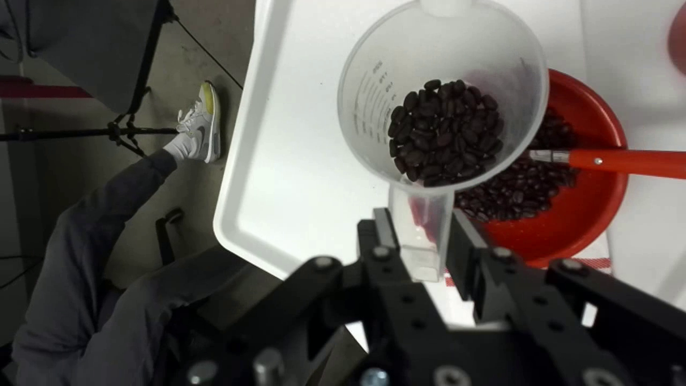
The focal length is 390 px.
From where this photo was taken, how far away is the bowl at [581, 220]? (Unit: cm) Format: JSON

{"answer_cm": 32}

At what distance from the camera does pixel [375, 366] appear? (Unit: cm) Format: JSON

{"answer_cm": 9}

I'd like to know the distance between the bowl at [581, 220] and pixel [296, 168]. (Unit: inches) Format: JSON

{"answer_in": 12}

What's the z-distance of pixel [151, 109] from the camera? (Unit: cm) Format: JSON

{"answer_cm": 155}

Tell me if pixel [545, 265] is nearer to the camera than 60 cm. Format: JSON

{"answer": true}

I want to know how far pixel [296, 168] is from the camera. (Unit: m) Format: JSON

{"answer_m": 0.46}

